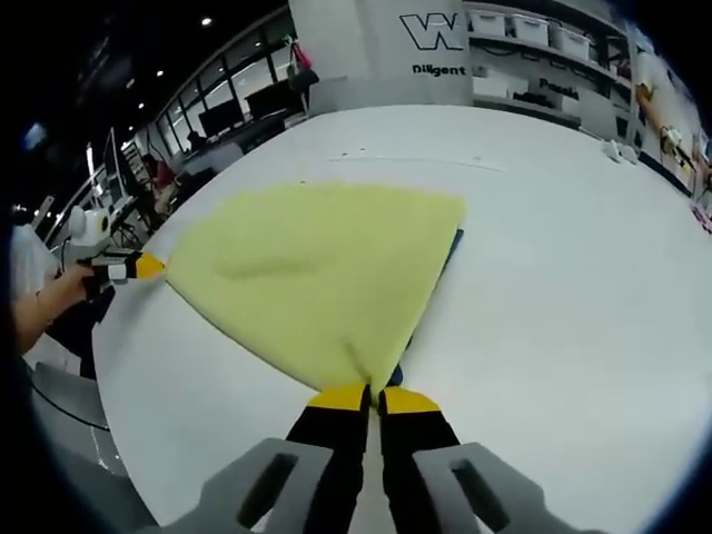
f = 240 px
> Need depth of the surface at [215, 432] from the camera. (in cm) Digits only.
11.6
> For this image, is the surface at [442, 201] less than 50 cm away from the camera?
Yes
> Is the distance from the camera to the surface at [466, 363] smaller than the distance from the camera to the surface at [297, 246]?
Yes
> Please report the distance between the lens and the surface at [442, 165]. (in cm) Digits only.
30.0
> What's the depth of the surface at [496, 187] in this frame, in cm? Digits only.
24.4
